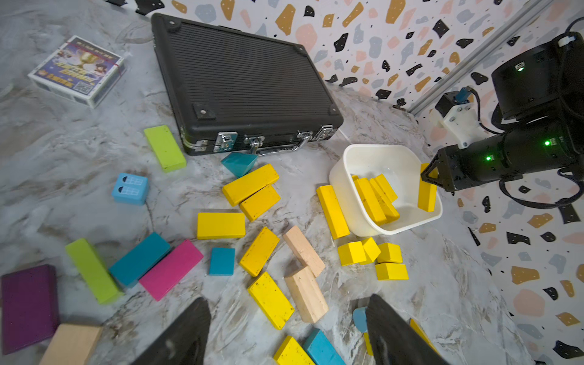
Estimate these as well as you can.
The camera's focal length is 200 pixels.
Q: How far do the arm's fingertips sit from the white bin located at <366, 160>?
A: 40.8 centimetres.
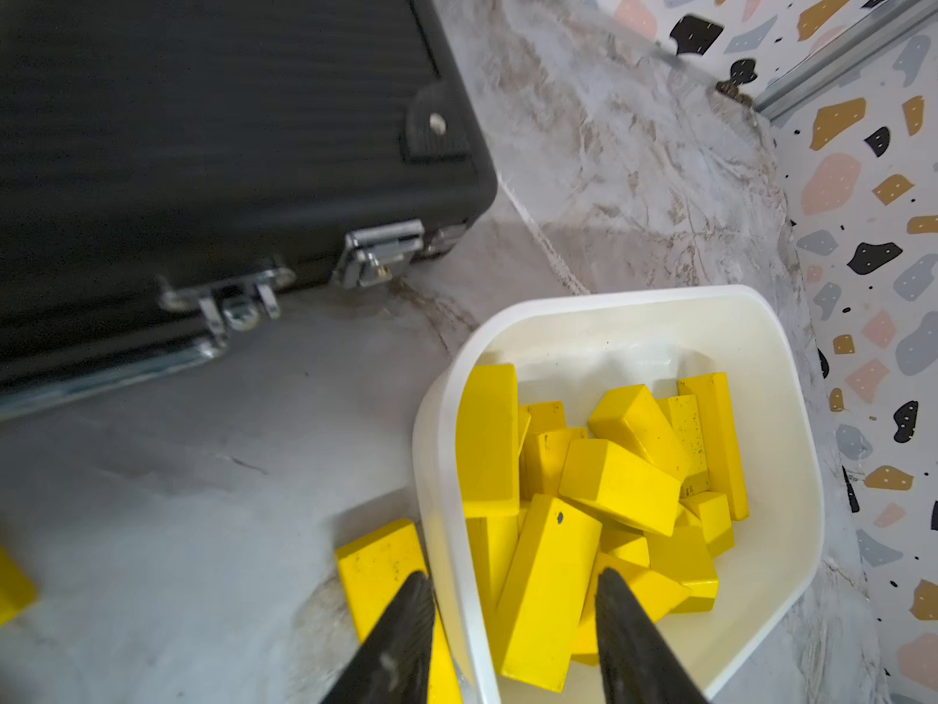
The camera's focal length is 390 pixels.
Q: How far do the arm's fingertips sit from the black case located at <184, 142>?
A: 13.2 centimetres.
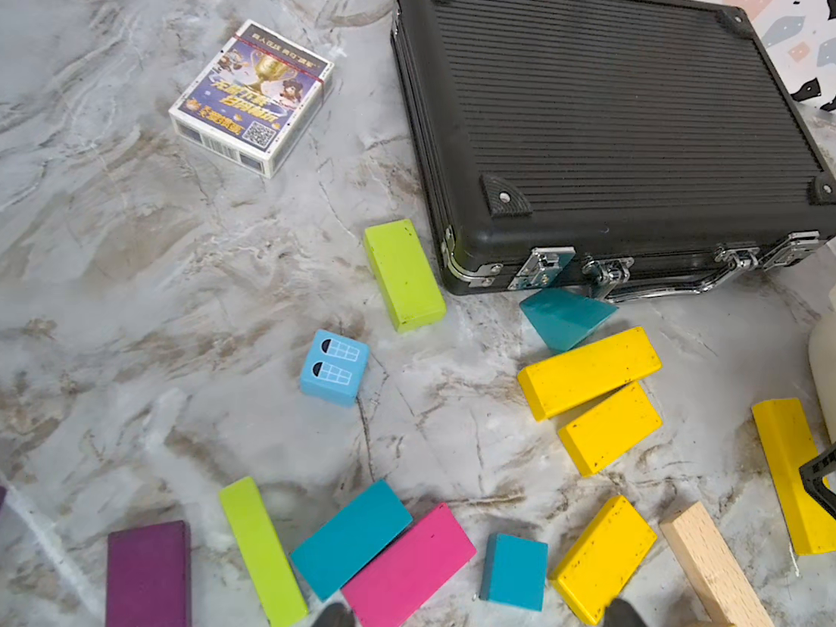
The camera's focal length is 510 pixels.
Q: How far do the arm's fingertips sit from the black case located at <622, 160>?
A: 28.1 centimetres.
